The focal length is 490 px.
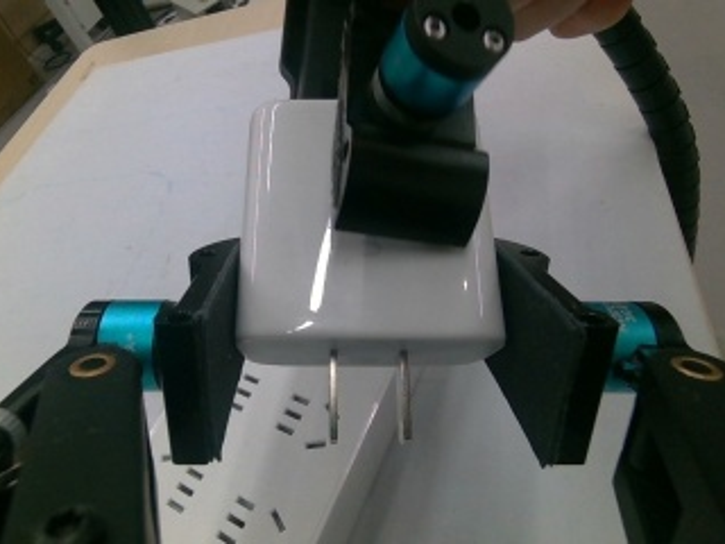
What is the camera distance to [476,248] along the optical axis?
9.5cm

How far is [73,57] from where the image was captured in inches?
98.10

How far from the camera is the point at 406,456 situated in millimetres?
200

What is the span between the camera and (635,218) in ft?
0.80

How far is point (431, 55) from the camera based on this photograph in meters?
0.08

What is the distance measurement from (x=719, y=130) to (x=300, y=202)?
123.8cm

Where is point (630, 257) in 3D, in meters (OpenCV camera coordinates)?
(0.121, -0.007, 0.233)

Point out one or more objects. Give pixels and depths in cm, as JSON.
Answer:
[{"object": "white charger", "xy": [361, 261], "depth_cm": 9.3}, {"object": "power strip", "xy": [293, 477], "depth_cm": 17.5}]

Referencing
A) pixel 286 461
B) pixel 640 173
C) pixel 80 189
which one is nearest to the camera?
pixel 286 461

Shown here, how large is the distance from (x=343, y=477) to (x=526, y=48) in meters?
0.31

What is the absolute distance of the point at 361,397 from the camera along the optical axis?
188 millimetres

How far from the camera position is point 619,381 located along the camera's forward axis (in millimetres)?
83

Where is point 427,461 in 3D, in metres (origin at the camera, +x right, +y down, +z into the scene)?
(0.025, 0.075, 0.198)

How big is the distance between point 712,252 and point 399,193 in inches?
39.17

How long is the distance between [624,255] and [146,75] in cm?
45.8

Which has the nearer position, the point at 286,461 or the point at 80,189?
the point at 286,461

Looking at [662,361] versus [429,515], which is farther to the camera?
[429,515]

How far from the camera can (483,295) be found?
9.3cm
